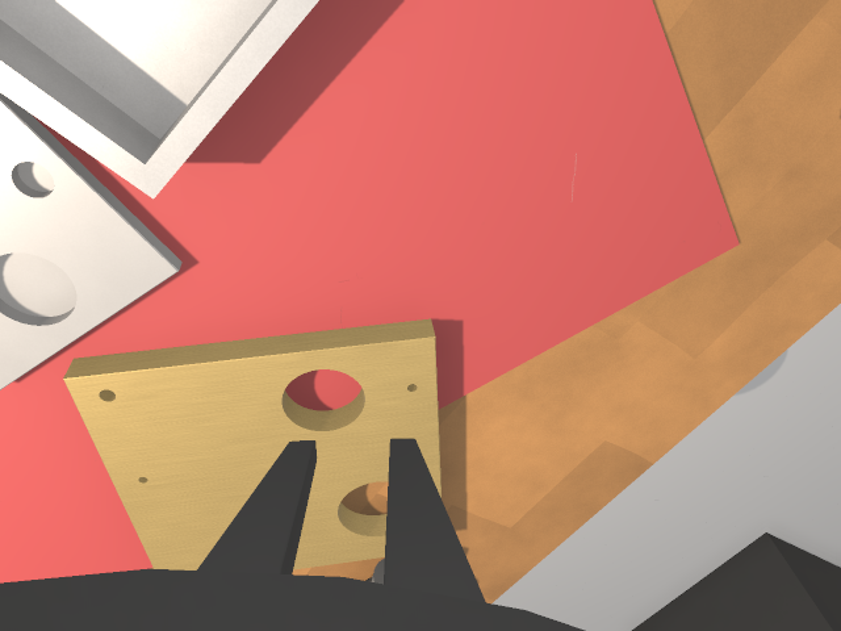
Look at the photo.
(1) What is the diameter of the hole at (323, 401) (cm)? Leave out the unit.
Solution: 4.0
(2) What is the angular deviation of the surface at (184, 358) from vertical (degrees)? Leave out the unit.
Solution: 1
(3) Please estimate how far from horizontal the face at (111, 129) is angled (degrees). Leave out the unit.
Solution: 90
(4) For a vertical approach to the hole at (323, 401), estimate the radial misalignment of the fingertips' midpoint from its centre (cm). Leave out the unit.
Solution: 13.5
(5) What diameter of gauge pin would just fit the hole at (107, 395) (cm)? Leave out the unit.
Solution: 0.7
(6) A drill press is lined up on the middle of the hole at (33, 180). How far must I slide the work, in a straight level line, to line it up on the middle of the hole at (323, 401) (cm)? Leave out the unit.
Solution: 15.4
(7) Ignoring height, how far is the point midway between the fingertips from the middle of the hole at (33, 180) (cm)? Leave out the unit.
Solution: 11.7
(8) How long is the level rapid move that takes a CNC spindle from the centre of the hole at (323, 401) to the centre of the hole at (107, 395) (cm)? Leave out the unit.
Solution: 9.9
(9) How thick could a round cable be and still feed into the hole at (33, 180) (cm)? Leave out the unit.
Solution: 1.5
